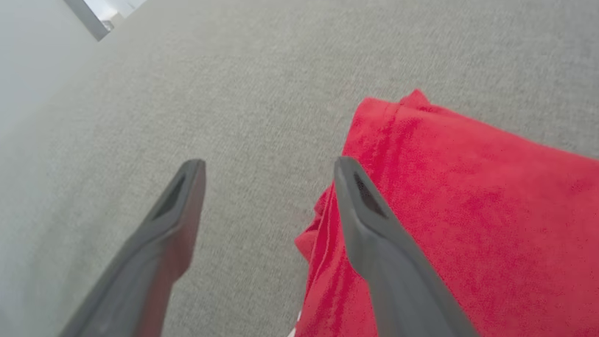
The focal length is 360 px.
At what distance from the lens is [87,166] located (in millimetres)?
327

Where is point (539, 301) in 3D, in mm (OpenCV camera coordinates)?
(82, 46, 127)

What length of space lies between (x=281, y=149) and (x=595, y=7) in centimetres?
22.5

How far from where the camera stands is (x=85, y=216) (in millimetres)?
290

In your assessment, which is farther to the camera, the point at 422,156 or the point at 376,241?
the point at 422,156

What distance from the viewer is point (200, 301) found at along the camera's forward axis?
20.7cm

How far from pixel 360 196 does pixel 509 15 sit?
0.237m

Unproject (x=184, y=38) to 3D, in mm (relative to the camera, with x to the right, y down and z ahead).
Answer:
(-135, -152, 414)

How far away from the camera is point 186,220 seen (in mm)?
89

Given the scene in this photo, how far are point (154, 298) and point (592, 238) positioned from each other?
0.486 feet

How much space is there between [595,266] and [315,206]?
117 millimetres

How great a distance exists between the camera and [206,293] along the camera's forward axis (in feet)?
0.684

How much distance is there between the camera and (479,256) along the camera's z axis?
140 mm

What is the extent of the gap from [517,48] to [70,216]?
0.359 m

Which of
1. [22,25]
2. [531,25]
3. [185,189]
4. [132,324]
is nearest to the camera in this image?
[132,324]

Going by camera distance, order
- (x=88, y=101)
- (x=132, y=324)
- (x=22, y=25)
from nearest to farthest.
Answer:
1. (x=132, y=324)
2. (x=88, y=101)
3. (x=22, y=25)

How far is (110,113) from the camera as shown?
1.205ft

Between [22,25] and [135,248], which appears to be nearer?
[135,248]

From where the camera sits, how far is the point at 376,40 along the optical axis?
0.928 ft

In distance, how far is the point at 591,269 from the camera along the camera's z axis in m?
0.128

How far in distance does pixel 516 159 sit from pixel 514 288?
5.5 centimetres

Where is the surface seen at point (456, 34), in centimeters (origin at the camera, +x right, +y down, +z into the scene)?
(11.1, -9.5, 25.9)

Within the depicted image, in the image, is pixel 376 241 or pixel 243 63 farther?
pixel 243 63
